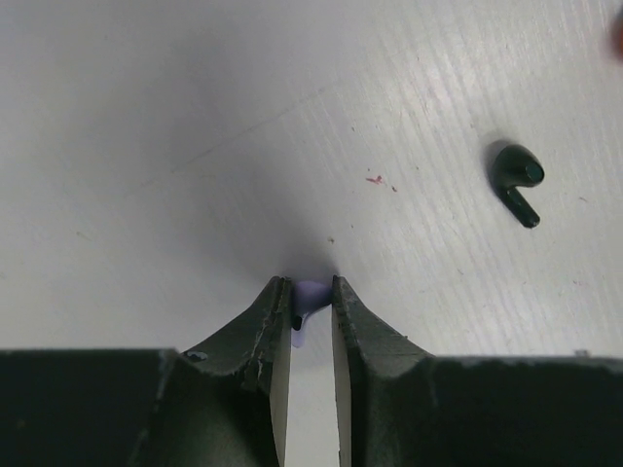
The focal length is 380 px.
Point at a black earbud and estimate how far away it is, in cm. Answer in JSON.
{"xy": [516, 167], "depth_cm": 11.9}
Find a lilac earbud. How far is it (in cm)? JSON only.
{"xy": [312, 296], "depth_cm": 14.9}
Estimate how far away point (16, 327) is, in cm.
16.3
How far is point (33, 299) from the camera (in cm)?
15.7
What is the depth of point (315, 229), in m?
0.14
